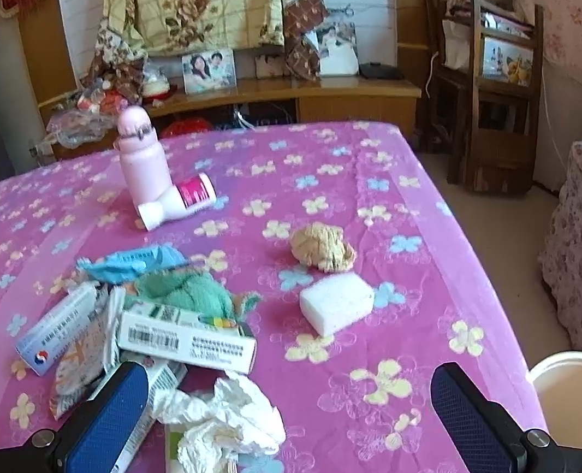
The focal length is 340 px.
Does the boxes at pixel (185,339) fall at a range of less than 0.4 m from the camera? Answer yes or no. yes
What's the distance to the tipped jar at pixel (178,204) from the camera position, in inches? about 17.7 in
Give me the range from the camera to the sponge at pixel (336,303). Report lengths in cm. about 28.5 cm
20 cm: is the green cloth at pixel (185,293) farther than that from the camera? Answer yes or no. yes
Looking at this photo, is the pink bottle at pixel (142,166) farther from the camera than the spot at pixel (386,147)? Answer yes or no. no
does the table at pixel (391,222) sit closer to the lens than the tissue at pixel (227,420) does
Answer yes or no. no
